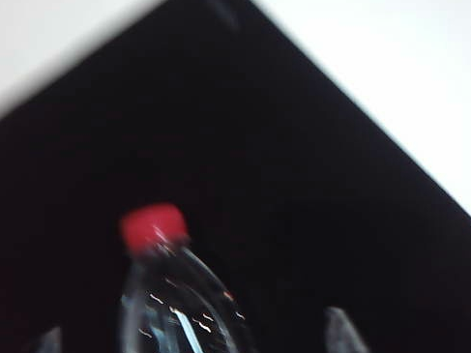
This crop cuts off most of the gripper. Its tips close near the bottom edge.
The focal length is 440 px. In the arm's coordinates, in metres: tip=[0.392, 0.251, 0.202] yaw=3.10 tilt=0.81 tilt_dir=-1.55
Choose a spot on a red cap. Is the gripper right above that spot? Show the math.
Red cap: pixel (158, 223)
Going straight down, the gripper lands at: (234, 314)
Error right in the picture ≈ -0.040 m
Error up in the picture ≈ 0.042 m
Picture right, in the arm's axes = (cos(yaw), sin(yaw)) = (cos(3.10), sin(3.10)) = (-0.999, 0.042)
Picture up, in the arm's axes = (-sin(yaw), cos(yaw)) = (-0.042, -0.999)
Move = error right · picture right + error up · picture up = -0.040 · (-0.999, 0.042) + 0.042 · (-0.042, -0.999) = (0.038, -0.044) m
New position = tip + move = (0.392, 0.251) + (0.038, -0.044) = (0.430, 0.207) m
Distance to move = √(0.038² + (-0.044)²) = 0.058 m
Lined up (within 0.02 m)? 0.058 ≥ 0.02, so no
